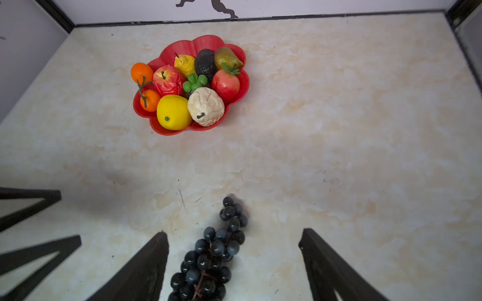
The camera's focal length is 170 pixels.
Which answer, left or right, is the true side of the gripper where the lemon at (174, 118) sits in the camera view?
Left.

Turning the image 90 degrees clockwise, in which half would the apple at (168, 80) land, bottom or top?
Top.

